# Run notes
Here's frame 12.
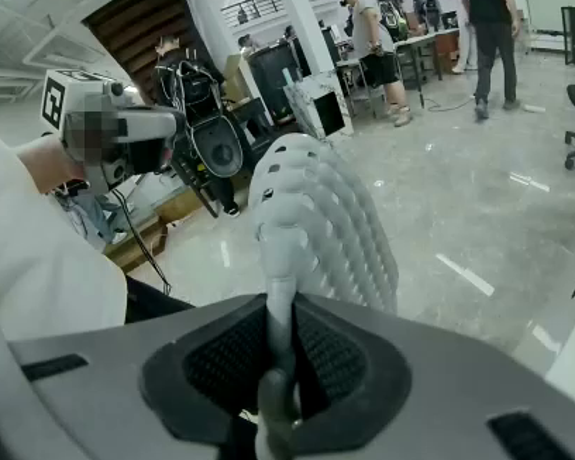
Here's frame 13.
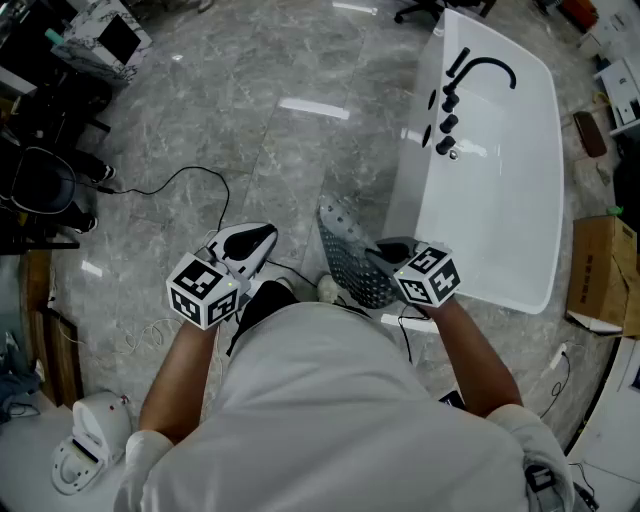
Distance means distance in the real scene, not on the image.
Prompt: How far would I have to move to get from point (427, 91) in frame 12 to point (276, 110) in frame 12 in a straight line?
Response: 2.31 m.

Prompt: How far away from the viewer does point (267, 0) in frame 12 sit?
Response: 3.84 m.

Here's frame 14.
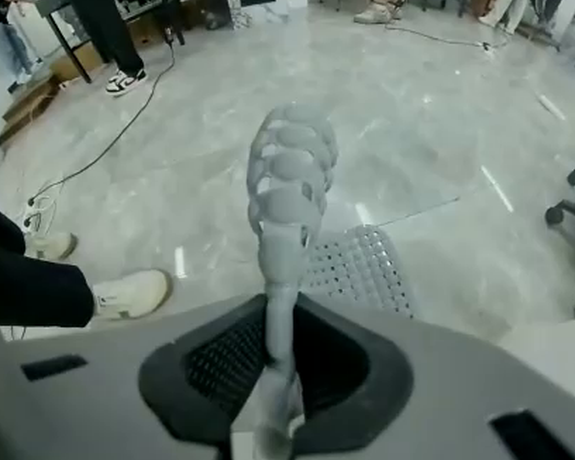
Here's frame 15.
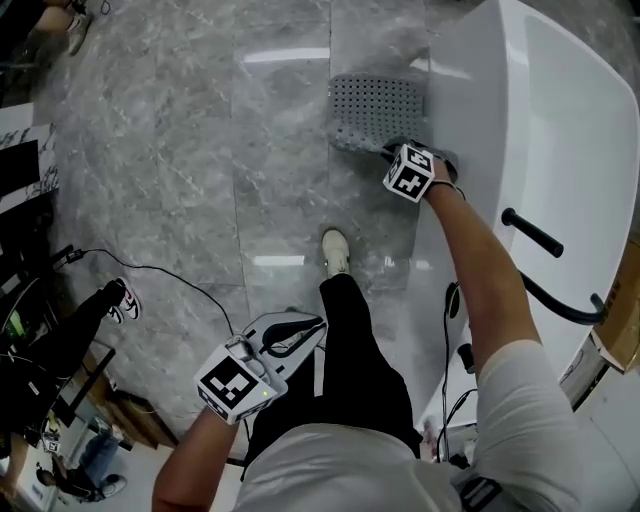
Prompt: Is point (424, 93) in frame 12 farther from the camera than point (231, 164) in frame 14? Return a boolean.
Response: True

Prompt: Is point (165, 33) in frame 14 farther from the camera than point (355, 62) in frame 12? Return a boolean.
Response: False

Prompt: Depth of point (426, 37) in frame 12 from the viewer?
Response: 2.08 m.

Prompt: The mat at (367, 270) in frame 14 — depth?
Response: 0.50 m.

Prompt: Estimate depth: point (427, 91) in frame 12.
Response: 2.42 m.

